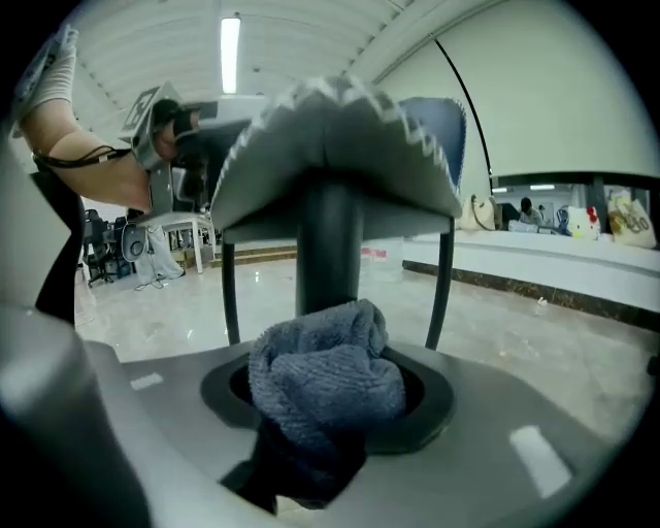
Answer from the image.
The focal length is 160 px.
<question>Can you tell how far the surface at x=240, y=304 is from the camera? [centimeters]</question>
<answer>83.9</answer>
<question>In this picture, how far from the camera is the surface at x=370, y=299? [centimeters]</question>
<answer>85.6</answer>
<question>Distance, the surface at x=397, y=308 to the surface at x=370, y=299? [centimeters]</question>
<answer>17.0</answer>
<question>Distance of the surface at x=209, y=302 from the lens? [centimeters]</question>
<answer>83.6</answer>
<question>The surface at x=452, y=308 — depth? [centimeters]</question>
<answer>64.0</answer>
